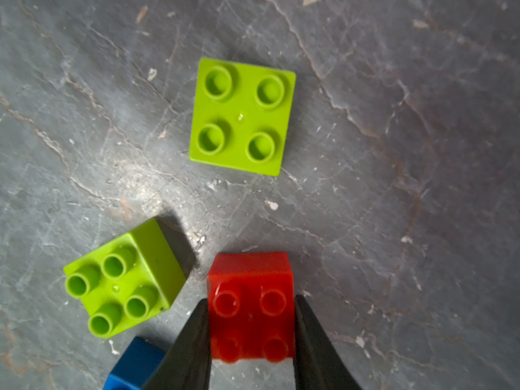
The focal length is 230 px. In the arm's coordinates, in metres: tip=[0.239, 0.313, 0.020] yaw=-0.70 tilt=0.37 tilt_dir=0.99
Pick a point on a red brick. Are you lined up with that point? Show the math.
Red brick: pixel (250, 272)
Where the gripper would land: (251, 318)
Offset right in the image ~ 0.000 m
Offset up in the image ~ 0.023 m
Image right, in the arm's axes = (cos(yaw), sin(yaw)) = (cos(-0.70), sin(-0.70)) = (0.765, -0.644)
Image up, in the arm's axes = (-sin(yaw), cos(yaw)) = (0.644, 0.765)
Move = offset right * image right + offset up * image up = 0.000 * (0.765, -0.644) + 0.023 * (0.644, 0.765) = (0.015, 0.018) m
New position = tip + move = (0.239, 0.313) + (0.015, 0.018) = (0.254, 0.331) m
Length of the move = sqrt(0.015**2 + 0.018**2) = 0.023 m
Lined up (within 0.02 m)? 0.023 >= 0.02, so no
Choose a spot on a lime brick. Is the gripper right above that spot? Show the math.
Lime brick: pixel (242, 115)
Where the gripper would land: (251, 318)
Offset right in the image ~ -0.003 m
Offset up in the image ~ 0.076 m
Image right, in the arm's axes = (cos(yaw), sin(yaw)) = (cos(-0.70), sin(-0.70)) = (0.765, -0.644)
Image up, in the arm's axes = (-sin(yaw), cos(yaw)) = (0.644, 0.765)
Move = offset right * image right + offset up * image up = -0.003 * (0.765, -0.644) + 0.076 * (0.644, 0.765) = (0.047, 0.060) m
New position = tip + move = (0.239, 0.313) + (0.047, 0.060) = (0.286, 0.373) m
Length of the move = sqrt(0.047**2 + 0.060**2) = 0.076 m
Lined up (within 0.02 m)? 0.076 >= 0.02, so no
